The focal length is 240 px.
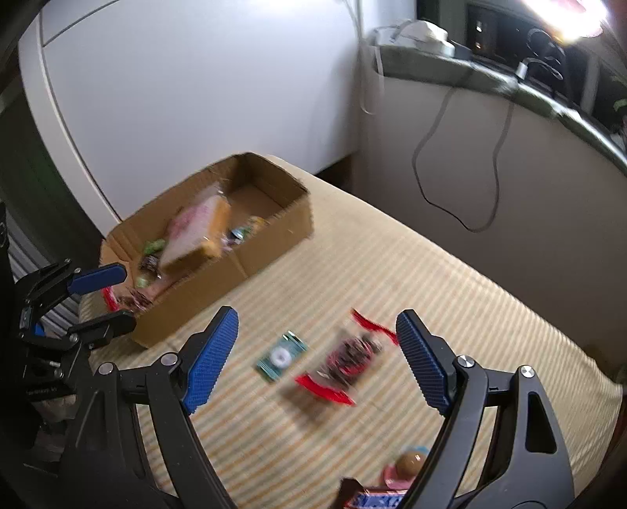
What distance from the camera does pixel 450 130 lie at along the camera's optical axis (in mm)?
405

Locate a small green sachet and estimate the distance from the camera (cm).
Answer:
(280, 358), 20.2 cm

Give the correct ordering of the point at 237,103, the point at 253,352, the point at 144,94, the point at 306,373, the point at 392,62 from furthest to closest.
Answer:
the point at 392,62
the point at 237,103
the point at 144,94
the point at 253,352
the point at 306,373

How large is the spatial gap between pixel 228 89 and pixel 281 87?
115 millimetres

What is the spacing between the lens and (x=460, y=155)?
1.388ft

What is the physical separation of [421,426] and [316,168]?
58.1 centimetres

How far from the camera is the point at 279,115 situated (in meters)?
0.433

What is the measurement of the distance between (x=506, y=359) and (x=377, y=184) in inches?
23.23

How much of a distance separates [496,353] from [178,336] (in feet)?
1.096

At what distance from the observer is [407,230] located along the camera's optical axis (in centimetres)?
28.6

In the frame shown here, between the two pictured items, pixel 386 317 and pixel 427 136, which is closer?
pixel 386 317

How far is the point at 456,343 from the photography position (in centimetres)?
19.2

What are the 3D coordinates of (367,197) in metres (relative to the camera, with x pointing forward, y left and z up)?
(0.748, -0.170, 0.162)

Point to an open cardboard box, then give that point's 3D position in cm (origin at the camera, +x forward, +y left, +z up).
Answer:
(274, 235), at (24.3, 4.0, 1.2)

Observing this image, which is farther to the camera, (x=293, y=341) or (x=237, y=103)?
(x=237, y=103)

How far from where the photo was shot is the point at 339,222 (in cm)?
30.4

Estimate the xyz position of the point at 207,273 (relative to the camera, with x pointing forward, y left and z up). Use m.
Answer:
(0.205, 0.098, -0.024)

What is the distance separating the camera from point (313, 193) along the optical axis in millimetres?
346

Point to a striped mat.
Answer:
(451,282)

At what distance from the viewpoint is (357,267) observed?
25.9 cm

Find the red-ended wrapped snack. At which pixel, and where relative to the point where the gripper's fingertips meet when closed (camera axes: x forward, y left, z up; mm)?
[349,360], offset (43, -26, -52)
